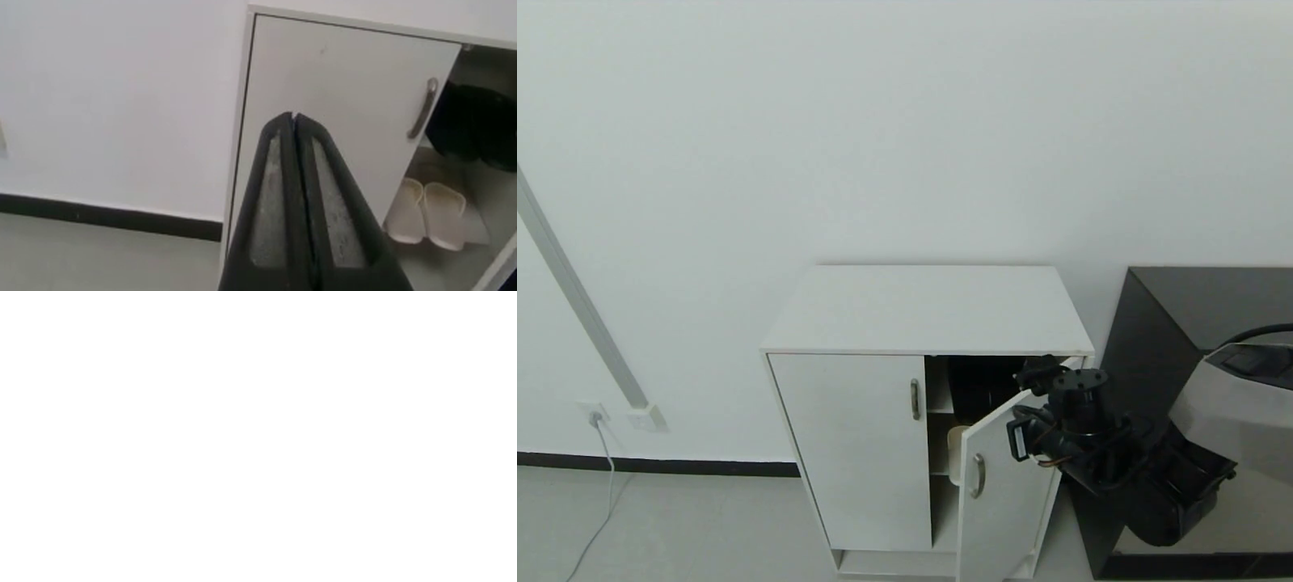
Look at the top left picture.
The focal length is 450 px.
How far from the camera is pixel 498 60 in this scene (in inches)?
30.72

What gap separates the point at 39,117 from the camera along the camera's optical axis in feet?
2.99

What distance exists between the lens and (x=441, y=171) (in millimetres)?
912

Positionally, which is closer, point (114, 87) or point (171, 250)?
point (114, 87)

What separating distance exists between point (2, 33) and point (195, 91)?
1.168ft

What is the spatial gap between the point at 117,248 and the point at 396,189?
70.0 centimetres

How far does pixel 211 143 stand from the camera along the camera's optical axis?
934 millimetres

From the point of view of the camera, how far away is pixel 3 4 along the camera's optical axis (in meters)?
0.77

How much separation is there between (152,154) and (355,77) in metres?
0.57

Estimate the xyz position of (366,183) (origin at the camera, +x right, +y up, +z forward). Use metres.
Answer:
(0.148, -0.052, 0.620)

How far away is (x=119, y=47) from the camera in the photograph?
804mm

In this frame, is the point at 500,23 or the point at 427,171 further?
the point at 427,171

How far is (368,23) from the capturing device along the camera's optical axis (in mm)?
475

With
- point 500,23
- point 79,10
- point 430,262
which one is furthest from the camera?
point 430,262

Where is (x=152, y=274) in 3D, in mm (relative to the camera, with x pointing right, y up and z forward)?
(-243, -292, 1026)

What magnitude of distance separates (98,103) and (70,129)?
0.331 feet

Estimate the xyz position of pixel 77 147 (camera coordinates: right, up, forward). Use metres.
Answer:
(-0.388, -0.004, 0.955)

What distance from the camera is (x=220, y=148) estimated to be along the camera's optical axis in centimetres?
93.9

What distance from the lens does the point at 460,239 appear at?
0.77 meters

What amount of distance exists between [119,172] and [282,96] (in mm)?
586

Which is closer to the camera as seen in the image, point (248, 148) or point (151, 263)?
point (248, 148)

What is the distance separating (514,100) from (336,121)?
0.37 metres

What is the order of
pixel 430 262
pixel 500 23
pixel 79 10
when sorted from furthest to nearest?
pixel 430 262 > pixel 79 10 > pixel 500 23
